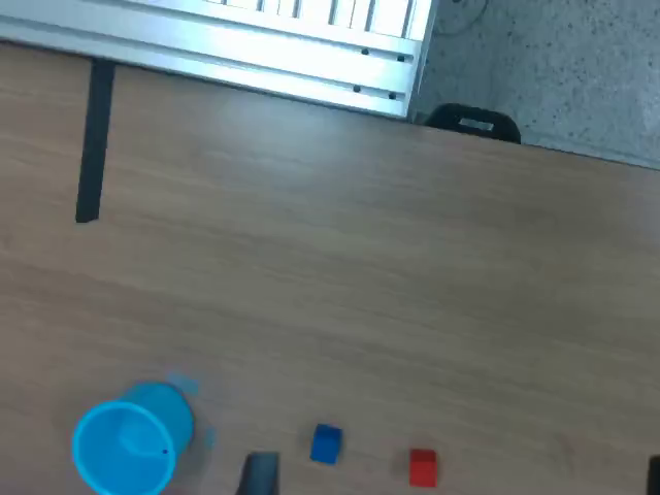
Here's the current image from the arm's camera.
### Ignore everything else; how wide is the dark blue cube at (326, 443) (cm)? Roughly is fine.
3 centimetres

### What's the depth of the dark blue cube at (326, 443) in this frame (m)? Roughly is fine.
0.61 metres

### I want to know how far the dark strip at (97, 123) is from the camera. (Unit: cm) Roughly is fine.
61 centimetres

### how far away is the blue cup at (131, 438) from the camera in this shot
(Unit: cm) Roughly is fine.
66 centimetres

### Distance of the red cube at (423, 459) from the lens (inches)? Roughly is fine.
24 inches

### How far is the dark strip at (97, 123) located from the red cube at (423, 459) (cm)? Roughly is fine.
45 centimetres

